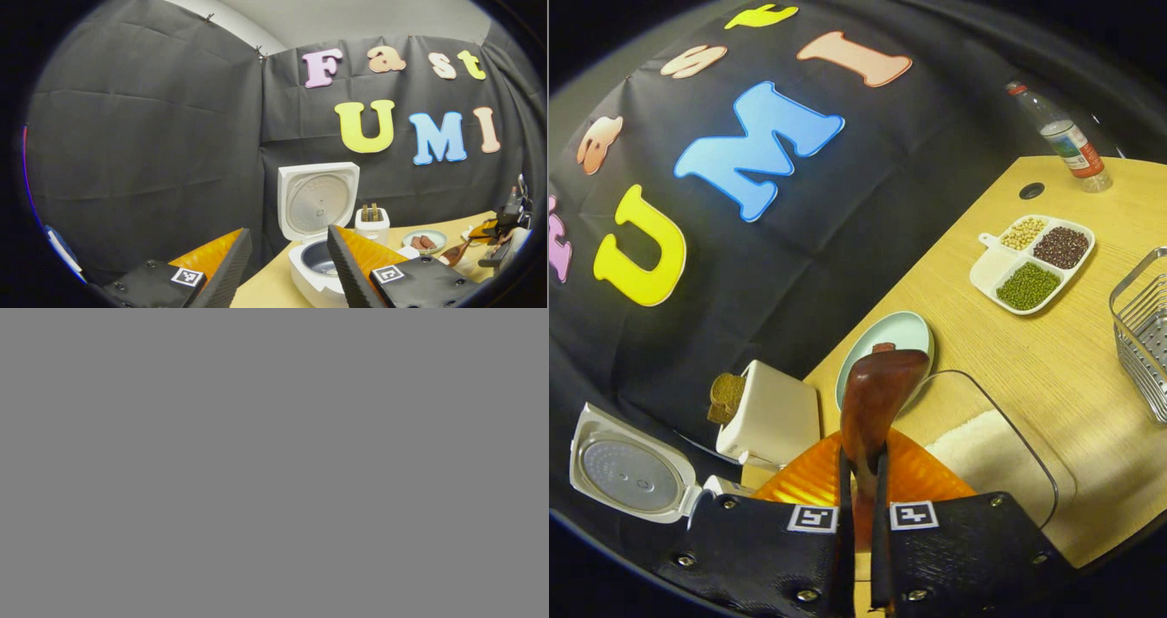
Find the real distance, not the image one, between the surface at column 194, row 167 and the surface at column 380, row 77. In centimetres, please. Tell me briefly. About 122.0 centimetres.
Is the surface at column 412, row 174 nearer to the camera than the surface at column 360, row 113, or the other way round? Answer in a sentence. That's the surface at column 412, row 174.
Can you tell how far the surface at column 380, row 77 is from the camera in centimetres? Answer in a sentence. It's about 86.2 centimetres away.
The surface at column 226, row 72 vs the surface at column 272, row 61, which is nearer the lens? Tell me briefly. Looks like the surface at column 226, row 72.
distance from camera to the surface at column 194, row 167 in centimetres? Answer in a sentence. The surface at column 194, row 167 sits about 80.0 centimetres away.
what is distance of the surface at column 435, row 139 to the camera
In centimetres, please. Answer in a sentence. It's about 65.8 centimetres away.
